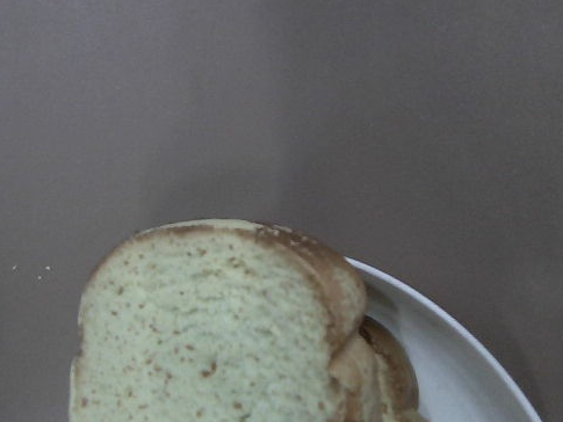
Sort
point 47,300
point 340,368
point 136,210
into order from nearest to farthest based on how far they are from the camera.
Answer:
point 340,368 < point 136,210 < point 47,300

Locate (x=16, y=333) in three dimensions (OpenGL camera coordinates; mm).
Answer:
(-150, -69, -307)

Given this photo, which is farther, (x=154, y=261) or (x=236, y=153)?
(x=236, y=153)

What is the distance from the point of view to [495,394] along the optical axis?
0.567ft

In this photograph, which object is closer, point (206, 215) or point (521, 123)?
point (521, 123)

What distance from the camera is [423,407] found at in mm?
186

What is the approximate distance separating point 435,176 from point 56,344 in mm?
219

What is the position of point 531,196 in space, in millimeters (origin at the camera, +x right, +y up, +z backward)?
(82, 5, -176)

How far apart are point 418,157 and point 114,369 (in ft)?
0.41

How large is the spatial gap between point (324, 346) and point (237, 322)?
22 millimetres

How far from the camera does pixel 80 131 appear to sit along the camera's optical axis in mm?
281

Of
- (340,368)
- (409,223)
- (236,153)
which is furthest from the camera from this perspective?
(236,153)

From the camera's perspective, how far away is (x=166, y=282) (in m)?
0.14

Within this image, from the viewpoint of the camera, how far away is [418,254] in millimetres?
194

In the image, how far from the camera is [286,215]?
0.22 metres

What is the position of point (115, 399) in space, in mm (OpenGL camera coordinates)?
(-49, -55, -159)

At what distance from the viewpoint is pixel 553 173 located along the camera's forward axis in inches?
6.80

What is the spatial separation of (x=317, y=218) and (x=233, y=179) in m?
0.04

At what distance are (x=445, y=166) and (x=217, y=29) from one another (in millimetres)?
118

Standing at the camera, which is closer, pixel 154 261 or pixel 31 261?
pixel 154 261

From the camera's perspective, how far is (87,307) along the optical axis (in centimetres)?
16.5

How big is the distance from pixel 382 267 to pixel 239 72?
10.3 centimetres

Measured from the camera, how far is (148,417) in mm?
145
